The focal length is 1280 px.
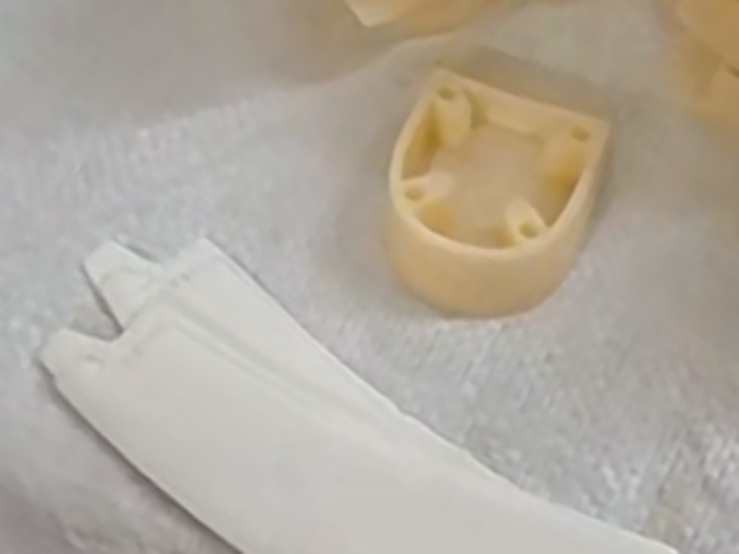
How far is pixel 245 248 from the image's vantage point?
1.024 ft

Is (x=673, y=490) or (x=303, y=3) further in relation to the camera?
(x=303, y=3)

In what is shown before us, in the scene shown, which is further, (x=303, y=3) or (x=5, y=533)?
(x=303, y=3)

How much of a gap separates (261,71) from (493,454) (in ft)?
0.378

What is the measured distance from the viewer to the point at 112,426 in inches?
11.51

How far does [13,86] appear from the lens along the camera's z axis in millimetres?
335

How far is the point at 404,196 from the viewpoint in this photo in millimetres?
290

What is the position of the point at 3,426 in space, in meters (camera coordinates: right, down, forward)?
(-0.081, 0.033, 0.299)

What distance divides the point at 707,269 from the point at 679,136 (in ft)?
0.119

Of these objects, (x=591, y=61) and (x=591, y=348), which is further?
(x=591, y=61)

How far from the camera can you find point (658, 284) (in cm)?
29.7

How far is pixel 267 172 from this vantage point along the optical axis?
0.318m

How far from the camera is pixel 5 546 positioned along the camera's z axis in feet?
0.981

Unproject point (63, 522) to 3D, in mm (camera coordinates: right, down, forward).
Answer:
(-67, 54, 295)

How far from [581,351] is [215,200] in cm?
9.5

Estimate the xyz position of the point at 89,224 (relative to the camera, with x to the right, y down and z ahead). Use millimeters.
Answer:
(-67, -13, 315)

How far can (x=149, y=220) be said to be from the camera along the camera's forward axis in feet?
1.030

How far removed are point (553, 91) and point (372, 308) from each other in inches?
2.90

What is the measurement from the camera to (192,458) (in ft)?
0.942

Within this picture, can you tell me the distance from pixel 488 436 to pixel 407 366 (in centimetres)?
2.5

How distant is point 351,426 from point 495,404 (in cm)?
3.2
